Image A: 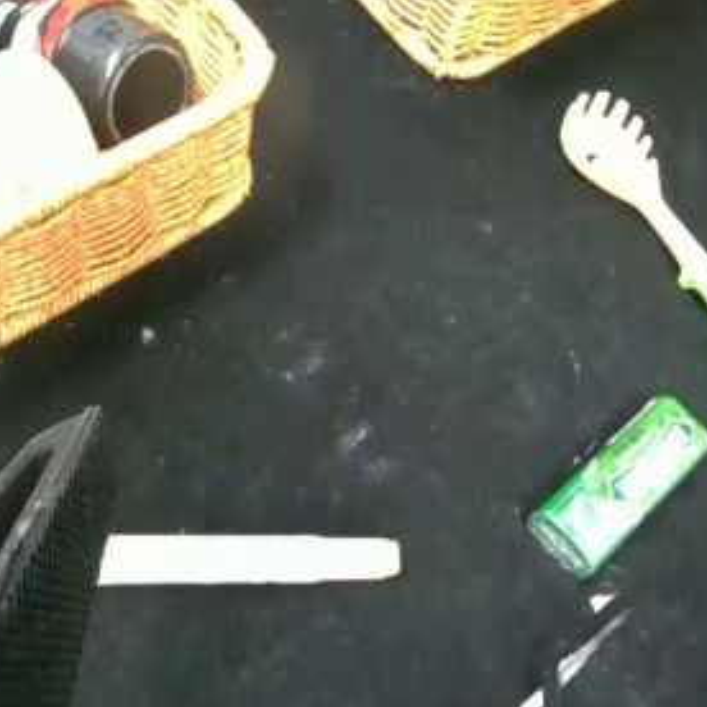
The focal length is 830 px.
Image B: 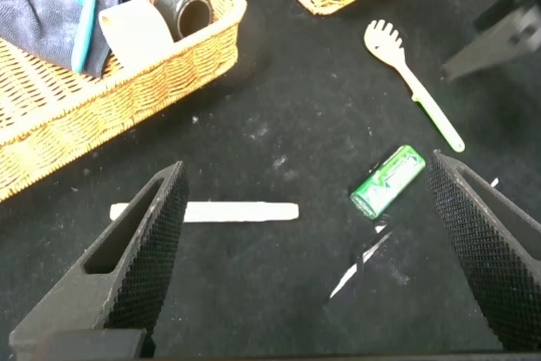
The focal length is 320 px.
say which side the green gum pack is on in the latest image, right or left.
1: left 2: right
2
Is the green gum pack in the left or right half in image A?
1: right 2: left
1
